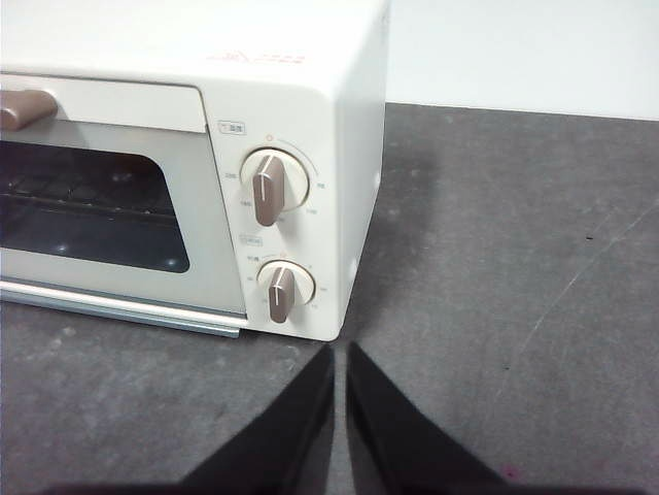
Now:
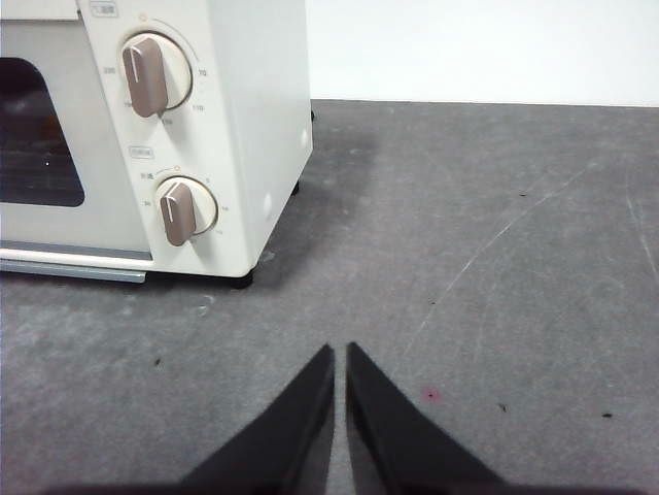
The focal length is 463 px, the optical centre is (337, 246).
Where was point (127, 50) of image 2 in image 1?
[258, 175]
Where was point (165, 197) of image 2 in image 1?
[274, 286]
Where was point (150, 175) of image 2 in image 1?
[256, 258]
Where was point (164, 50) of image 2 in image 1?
[287, 166]
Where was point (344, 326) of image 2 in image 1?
[423, 390]
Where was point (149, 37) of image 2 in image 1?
[274, 155]
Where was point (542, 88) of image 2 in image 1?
[607, 101]
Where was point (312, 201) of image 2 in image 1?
[379, 237]
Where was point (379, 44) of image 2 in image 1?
[441, 50]
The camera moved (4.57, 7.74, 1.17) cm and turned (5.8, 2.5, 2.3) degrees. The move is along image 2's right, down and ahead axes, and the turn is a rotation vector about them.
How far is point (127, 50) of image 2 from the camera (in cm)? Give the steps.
In image 1: (258, 175)
Lens distortion: small
Corrected for the turn = (258, 175) rotated by (-5.8, -2.5, -2.3) degrees = (236, 226)
Parallax in y = 226 - 50 = 176 px
Pixels from centre = 226 - 246 = -20 px
Depth = (focal length × move down - pixels from centre × move ahead) / parallax = (463 × 7.74 - (-20) × 1.17) / 176 = (3583.62 - (-23.4)) / 176 = 3607.02 / 176 = 20.5 cm
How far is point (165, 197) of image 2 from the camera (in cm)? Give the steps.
In image 1: (274, 286)
Lens distortion: small
Corrected for the turn = (274, 286) rotated by (-5.8, -2.5, -2.3) degrees = (255, 337)
Parallax in y = 337 - 197 = 140 px
Pixels from centre = 337 - 246 = 91 px
Depth = (focal length × move down - pixels from centre × move ahead) / parallax = (463 × 7.74 - 91 × 1.17) / 140 = (3583.62 - 106.47) / 140 = 3477.15 / 140 = 24.8 cm
